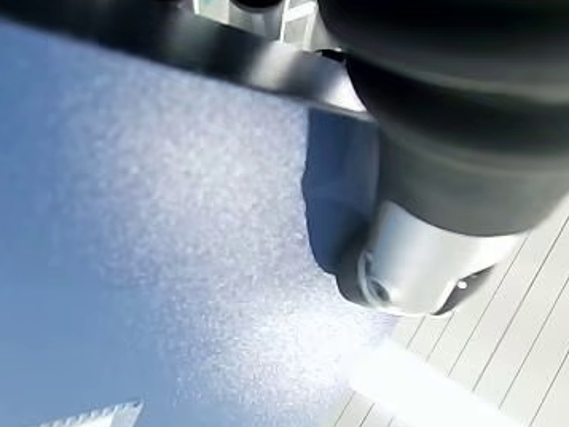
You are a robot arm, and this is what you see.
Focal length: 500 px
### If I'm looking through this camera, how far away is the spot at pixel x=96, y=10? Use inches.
2.8 in.

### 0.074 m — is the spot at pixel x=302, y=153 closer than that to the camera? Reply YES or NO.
NO.

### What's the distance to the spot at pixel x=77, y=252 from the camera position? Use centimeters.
7.9 cm.

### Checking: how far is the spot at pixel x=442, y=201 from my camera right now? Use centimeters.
7.8 cm.

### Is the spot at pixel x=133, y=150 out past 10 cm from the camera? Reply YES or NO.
NO.

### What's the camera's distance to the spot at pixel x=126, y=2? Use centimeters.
7.8 cm.

